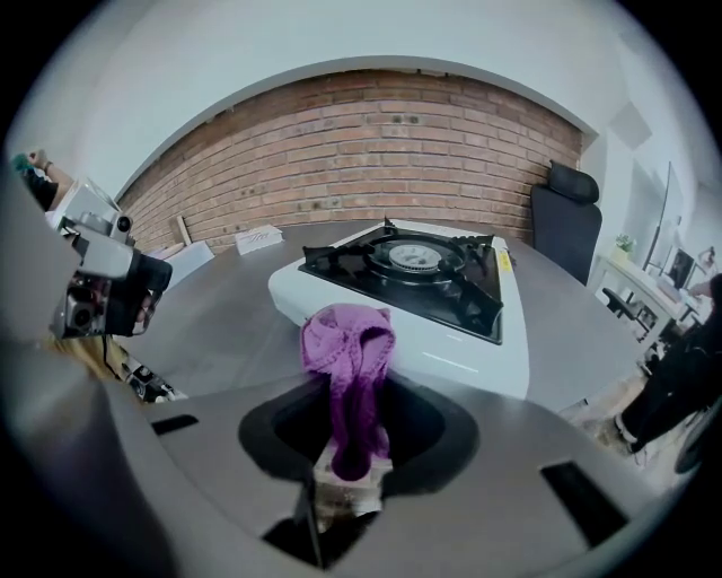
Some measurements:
The point at <387, 349> has a depth from the camera of 87 millimetres.
The point at <440, 379> has a depth from the camera of 92 millimetres.
The point at <249, 140> has a depth from the camera of 598 millimetres.
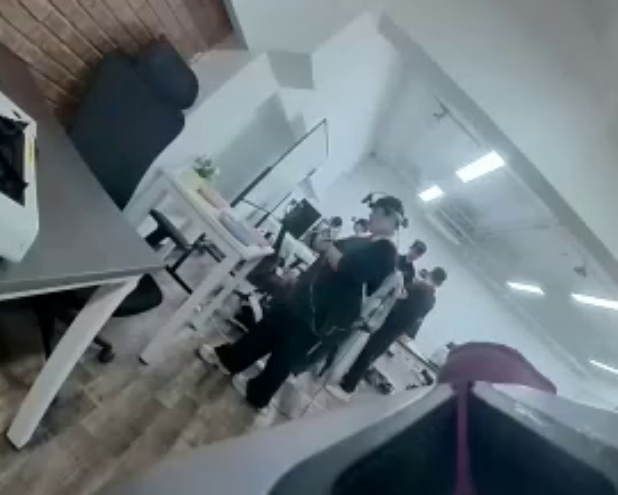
The point at <279, 80> has a depth from the camera of 1906 millimetres.
The point at <493, 258> has a depth from the camera of 4854 millimetres.
The point at <573, 28> has a depth from the camera of 1528 millimetres.
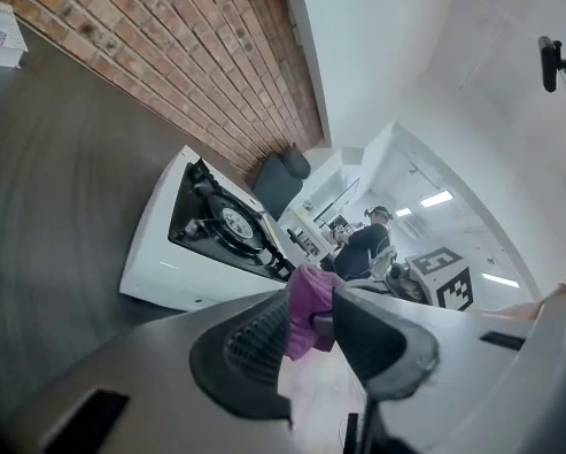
The point at <295, 168> has a depth from the camera of 1244 millimetres.
The point at <257, 290> has a depth from the camera of 212 millimetres.
The point at <386, 308> has a depth from the camera of 76 millimetres.
